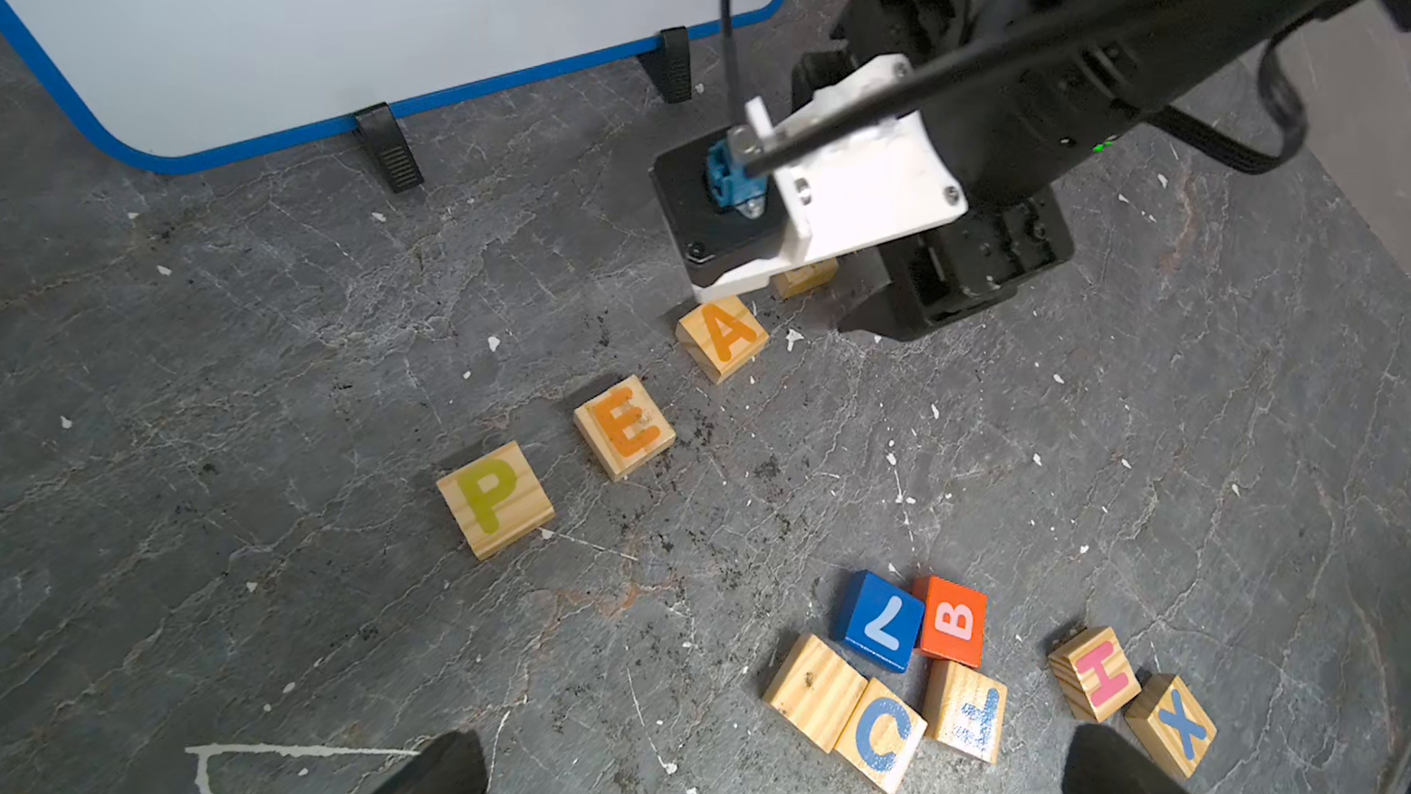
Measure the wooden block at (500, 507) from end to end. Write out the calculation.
Physical size ~ 3.1 cm
Edge pixels: (475, 461), (518, 538)
Apparent size = sqrt((518 - 475)**2 + (538 - 461)**2) = 88 px
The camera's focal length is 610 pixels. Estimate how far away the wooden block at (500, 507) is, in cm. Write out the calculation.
Distance = focal length * physical size / apparent size = 610 * 3.1 / 88 = 21.5 cm
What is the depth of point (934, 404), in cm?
30.8
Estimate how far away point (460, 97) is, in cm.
25.9
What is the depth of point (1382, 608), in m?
0.36
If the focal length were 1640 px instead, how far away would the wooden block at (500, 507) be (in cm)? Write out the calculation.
Distance = focal length * physical size / apparent size = 1640 * 3.1 / 88 = 57.8 cm
